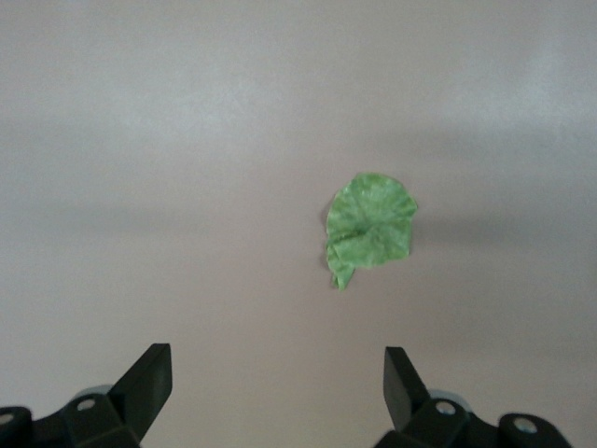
The distance between the lens and the surface at (259, 271) is 0.46 metres.
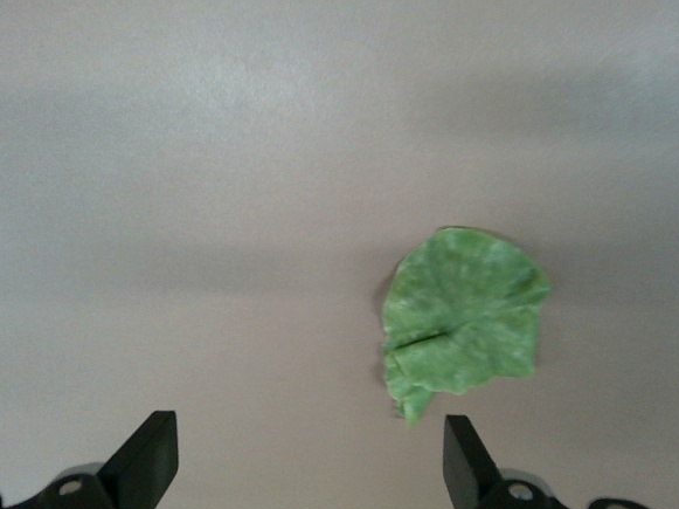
The distance between the lens and the surface at (172, 136) is 0.29 metres.
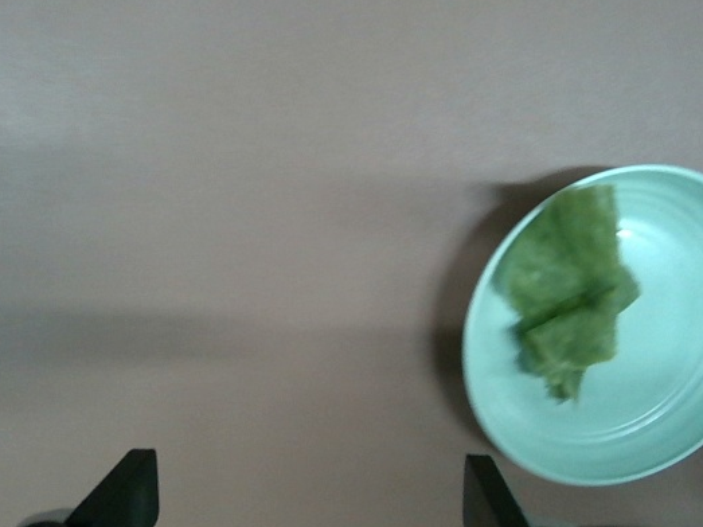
The distance between the lens and the surface at (332, 139) is 0.28 metres.
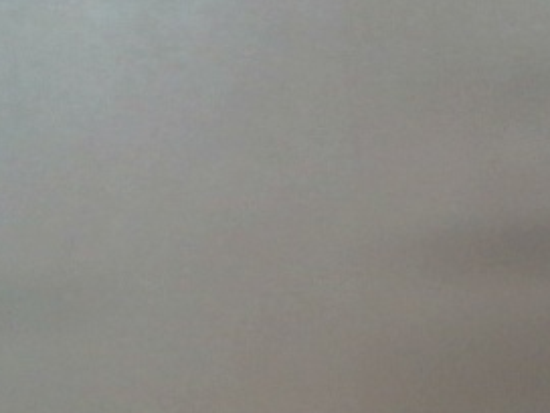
The distance between the lens and the surface at (296, 3) is 0.47 metres.
